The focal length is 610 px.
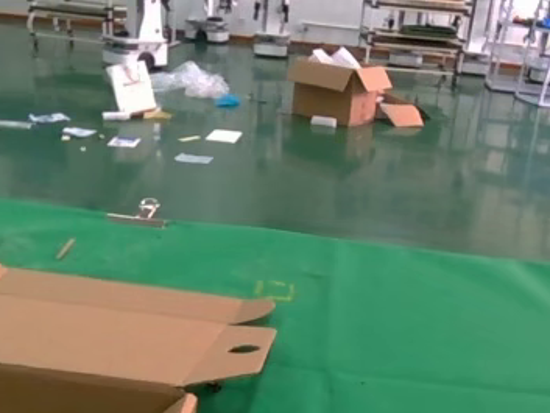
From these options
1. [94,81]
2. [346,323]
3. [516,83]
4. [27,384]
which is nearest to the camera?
[27,384]

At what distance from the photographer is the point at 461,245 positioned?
2.70 meters

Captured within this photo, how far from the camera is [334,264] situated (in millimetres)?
683

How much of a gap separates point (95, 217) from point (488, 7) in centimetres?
528.2

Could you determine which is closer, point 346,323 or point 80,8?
point 346,323

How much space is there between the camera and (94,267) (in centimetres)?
64.0

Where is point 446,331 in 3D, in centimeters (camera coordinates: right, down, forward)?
(16.2, 11.8, 56.5)

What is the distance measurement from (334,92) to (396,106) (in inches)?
21.07

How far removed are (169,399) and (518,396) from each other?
0.28 metres

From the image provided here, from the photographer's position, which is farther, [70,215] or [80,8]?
[80,8]

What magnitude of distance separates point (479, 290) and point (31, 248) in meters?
0.49

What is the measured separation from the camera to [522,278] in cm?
67.7

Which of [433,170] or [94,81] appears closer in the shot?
[433,170]

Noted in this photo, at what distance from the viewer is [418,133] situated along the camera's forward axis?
4144 mm

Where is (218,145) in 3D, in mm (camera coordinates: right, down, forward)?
(-329, -356, 3682)

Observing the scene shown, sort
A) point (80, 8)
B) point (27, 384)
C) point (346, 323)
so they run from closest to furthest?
1. point (27, 384)
2. point (346, 323)
3. point (80, 8)

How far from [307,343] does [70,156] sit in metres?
3.07

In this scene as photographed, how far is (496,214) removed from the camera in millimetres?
3053

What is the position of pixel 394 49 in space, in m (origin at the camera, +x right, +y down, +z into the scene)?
(1.080, -1.406, 5.531)

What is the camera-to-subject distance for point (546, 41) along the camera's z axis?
5.14 metres

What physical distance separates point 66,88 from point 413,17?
9.802 feet

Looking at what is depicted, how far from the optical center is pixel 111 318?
534 millimetres

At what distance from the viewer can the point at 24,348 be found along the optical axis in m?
0.43
